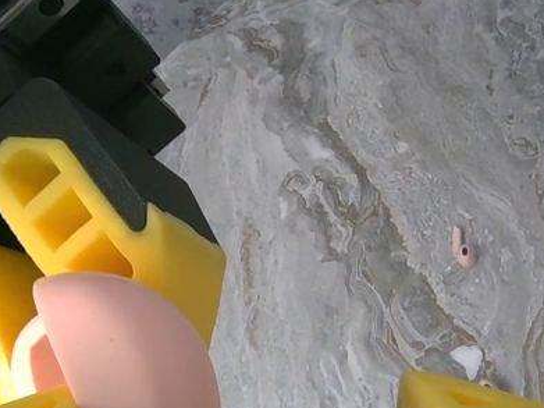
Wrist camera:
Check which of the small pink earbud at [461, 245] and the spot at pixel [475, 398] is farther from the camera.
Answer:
the small pink earbud at [461, 245]
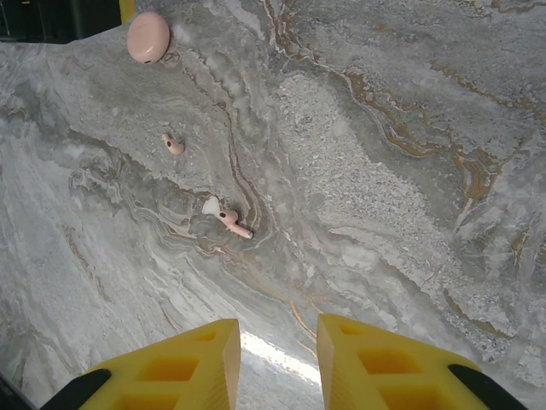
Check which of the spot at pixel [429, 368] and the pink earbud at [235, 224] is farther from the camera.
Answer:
the pink earbud at [235, 224]
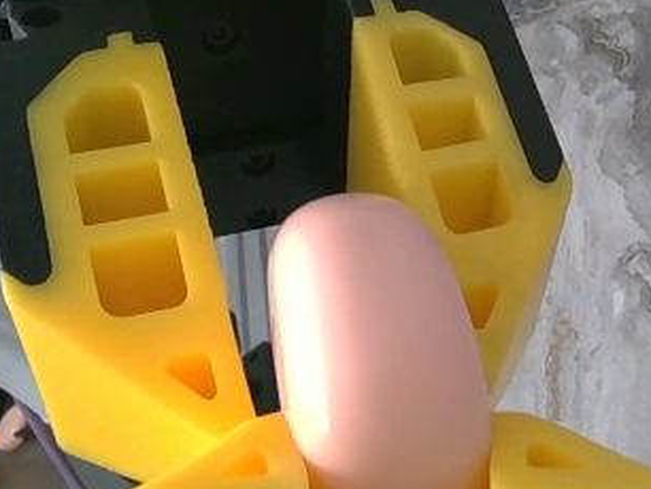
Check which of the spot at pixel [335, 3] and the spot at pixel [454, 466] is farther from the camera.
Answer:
the spot at pixel [335, 3]
